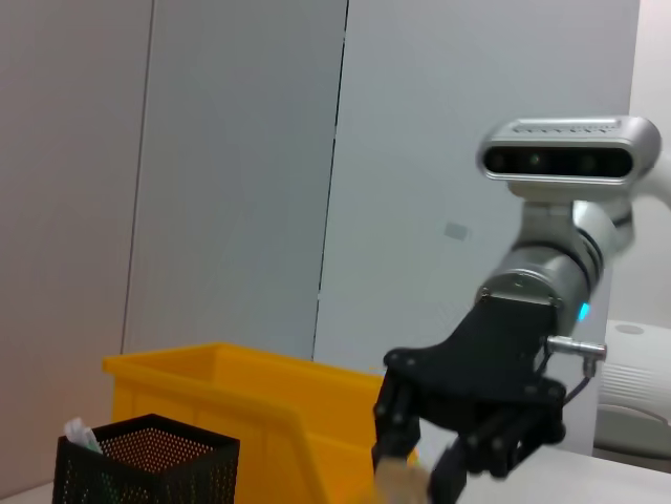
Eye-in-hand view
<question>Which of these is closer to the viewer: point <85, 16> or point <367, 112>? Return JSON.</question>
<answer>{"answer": "point <85, 16>"}</answer>
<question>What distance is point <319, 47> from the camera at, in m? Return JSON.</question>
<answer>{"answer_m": 0.90}</answer>
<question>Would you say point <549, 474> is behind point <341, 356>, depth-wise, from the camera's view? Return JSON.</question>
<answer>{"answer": false}</answer>
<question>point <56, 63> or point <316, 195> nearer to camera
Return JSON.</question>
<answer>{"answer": "point <56, 63>"}</answer>
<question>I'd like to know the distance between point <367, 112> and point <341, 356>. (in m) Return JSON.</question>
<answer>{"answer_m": 0.37}</answer>
